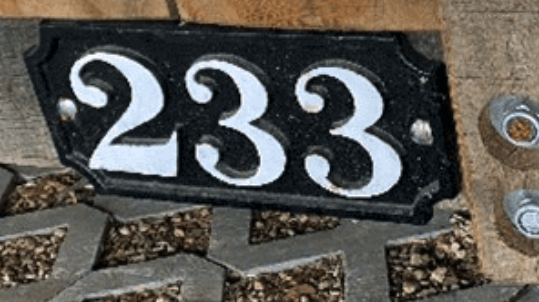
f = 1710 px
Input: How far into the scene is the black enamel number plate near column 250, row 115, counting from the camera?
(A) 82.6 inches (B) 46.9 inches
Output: B
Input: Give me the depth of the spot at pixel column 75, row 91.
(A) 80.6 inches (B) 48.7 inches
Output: B
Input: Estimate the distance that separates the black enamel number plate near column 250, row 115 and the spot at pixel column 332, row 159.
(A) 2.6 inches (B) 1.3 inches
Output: A
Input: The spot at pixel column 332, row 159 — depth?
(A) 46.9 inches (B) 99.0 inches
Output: A
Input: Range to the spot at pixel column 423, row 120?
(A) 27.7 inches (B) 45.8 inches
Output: B
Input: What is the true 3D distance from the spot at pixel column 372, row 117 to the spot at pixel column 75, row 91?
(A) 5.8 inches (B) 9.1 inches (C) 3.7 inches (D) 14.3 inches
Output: B
